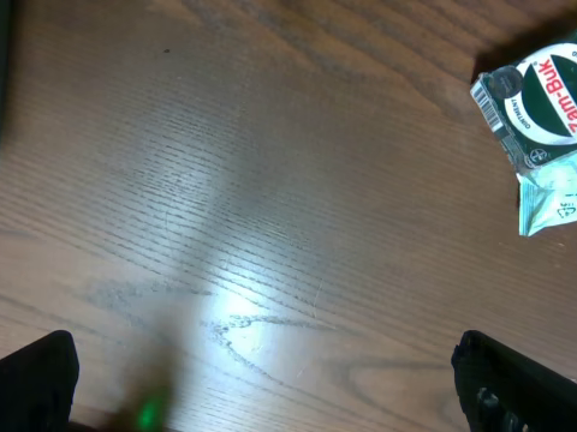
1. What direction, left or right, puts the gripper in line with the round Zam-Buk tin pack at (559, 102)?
I'm going with right.
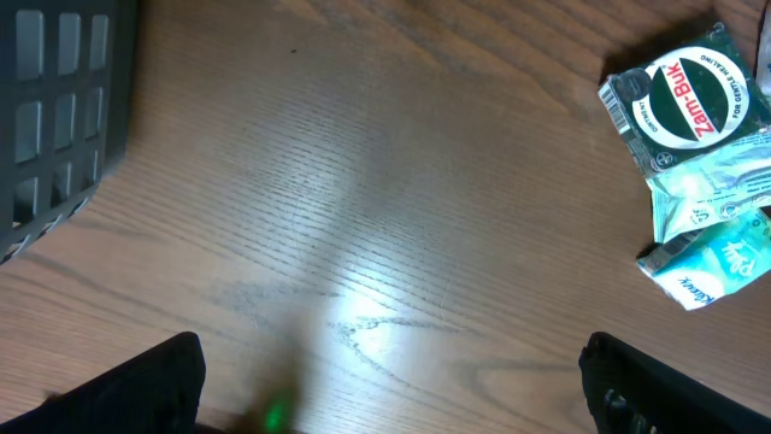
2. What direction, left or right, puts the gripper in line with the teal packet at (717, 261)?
I'm going with right.
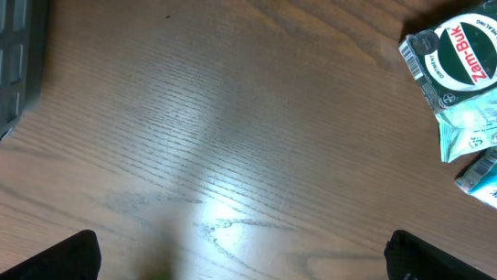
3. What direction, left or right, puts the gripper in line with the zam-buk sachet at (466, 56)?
I'm going with right.
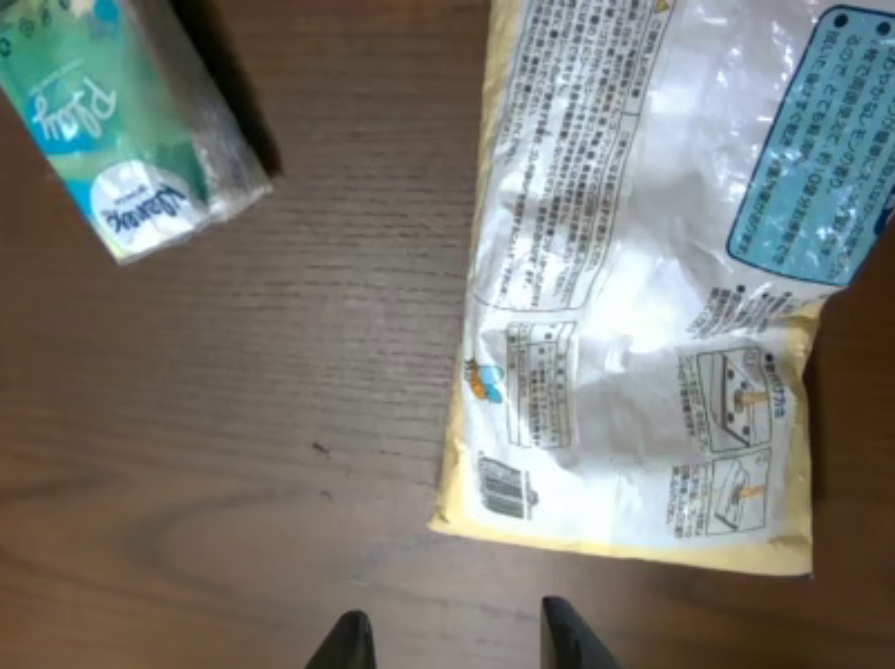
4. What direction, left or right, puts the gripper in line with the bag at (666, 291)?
I'm going with right.
